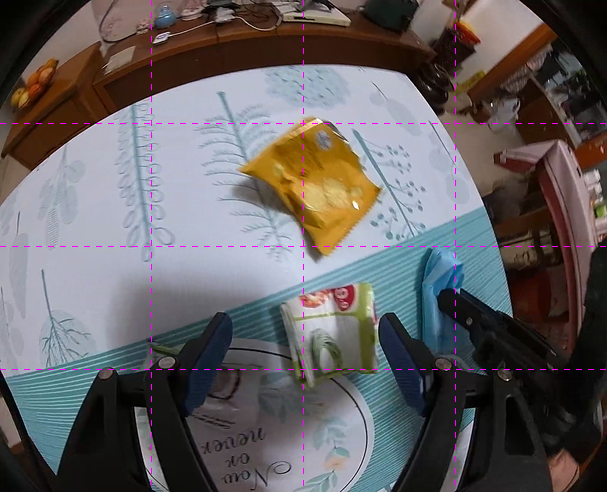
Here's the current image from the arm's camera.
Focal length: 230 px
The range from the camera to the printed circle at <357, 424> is 0.138 meters.
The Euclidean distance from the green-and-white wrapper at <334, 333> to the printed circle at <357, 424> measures 0.081 meters.
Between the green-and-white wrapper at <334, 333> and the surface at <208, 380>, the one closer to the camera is the surface at <208, 380>.
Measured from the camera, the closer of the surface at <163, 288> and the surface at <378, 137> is the surface at <163, 288>.
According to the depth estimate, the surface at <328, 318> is 0.138 meters from the camera.
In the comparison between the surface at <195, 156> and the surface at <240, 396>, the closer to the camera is the surface at <240, 396>.
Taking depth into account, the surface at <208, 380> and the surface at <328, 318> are 0.082 meters apart.
